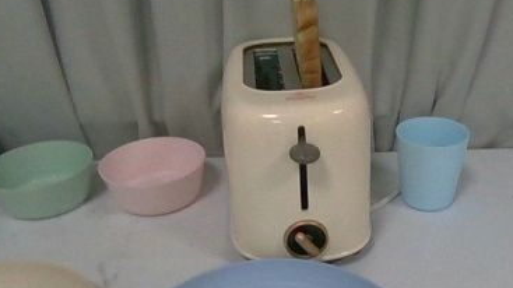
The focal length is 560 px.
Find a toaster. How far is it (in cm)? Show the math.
Pixel: (298, 141)
Endpoints: (224, 148), (369, 148)
Apparent size = 369 - 224 = 145 px
True size ~ 12.5 cm
Depth = focal length * true size / apparent size = 560 * 12.5 / 145 = 48.3 cm
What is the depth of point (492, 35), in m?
0.631
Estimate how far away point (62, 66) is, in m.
0.663
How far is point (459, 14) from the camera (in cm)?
60.9
